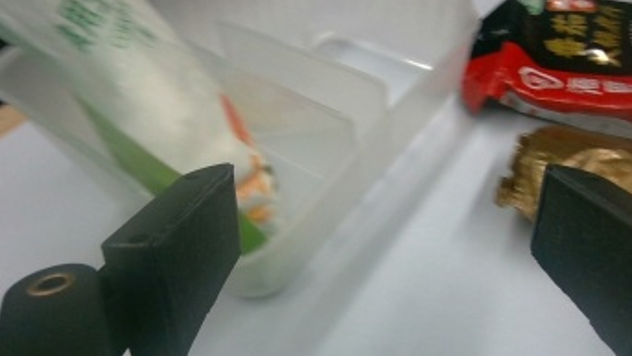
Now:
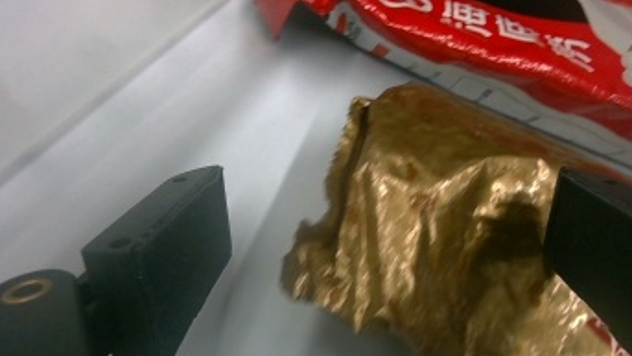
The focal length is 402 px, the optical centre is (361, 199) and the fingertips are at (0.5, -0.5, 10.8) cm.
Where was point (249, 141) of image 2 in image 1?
[464, 165]
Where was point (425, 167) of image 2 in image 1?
[556, 156]
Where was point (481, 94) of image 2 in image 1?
[601, 127]
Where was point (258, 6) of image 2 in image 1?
[463, 100]
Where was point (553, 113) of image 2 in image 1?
out of view
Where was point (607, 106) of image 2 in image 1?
out of view
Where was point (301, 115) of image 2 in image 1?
[490, 149]
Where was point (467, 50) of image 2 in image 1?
[584, 104]
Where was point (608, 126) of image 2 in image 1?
out of view
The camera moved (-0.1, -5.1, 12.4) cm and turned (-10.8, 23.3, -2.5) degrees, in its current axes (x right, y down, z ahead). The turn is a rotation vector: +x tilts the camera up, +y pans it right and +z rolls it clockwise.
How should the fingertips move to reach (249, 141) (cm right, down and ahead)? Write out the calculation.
Match in image 1: (464, 165)
Lens distortion: small
With the camera's turn undone = (464, 165) rotated by (10.8, -23.3, 2.5) degrees = (301, 88)
Parallax in y = 88 - 141 = -53 px
Pixels from centre = 88 - 199 = -111 px
Depth = (focal length * move down - pixels from centre * move ahead) / parallax = (402 * (-5.1) - (-111) * 12.4) / (-53) = (-2050.2 - (-1376.4)) / (-53) = -673.8 / (-53) = 12.7 cm
Right of the camera = (x - centre x) * depth / focal length = (249 - 361) * 12.7 / 402 = -3.5 cm
Down from the camera = (y - centre y) * depth / focal length = (141 - 199) * 12.7 / 402 = -1.8 cm
Offset = (right, down, depth) - fingertips = (-3.5, -1.8, 12.7) - (0.5, -0.5, 10.8) = (-4.0, -1.3, 1.9) cm
Would closing now pinch that exact spot? no
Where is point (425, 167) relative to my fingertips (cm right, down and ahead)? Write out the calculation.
Match in image 1: (556, 156)
Lens distortion: small
With the camera's turn undone = (556, 156) rotated by (10.8, -23.3, 2.5) degrees = (385, 89)
Parallax in y = 89 - 167 = -78 px
Pixels from centre = 89 - 199 = -110 px
Depth = (focal length * move down - pixels from centre * move ahead) / parallax = (402 * (-5.1) - (-110) * 12.4) / (-78) = (-2050.2 - (-1364)) / (-78) = -686.2 / (-78) = 8.8 cm
Right of the camera = (x - centre x) * depth / focal length = (425 - 361) * 8.8 / 402 = 1.4 cm
Down from the camera = (y - centre y) * depth / focal length = (167 - 199) * 8.8 / 402 = -0.7 cm
Offset = (right, down, depth) - fingertips = (1.4, -0.7, 8.8) - (0.5, -0.5, 10.8) = (0.9, -0.2, -2.0) cm
Would closing now pinch that exact spot? yes
